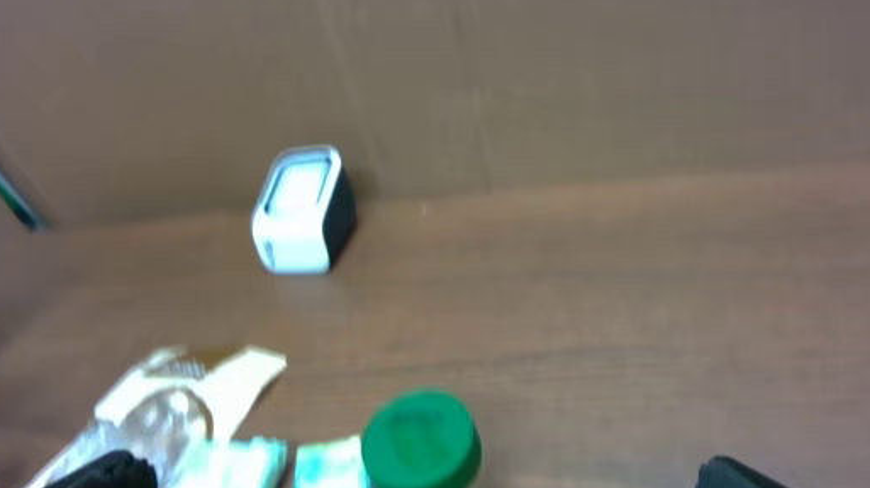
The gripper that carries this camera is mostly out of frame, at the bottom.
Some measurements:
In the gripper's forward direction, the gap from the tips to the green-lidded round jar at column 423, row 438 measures 0.17 metres.
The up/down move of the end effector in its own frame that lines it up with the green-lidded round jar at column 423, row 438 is 0.13 metres down.
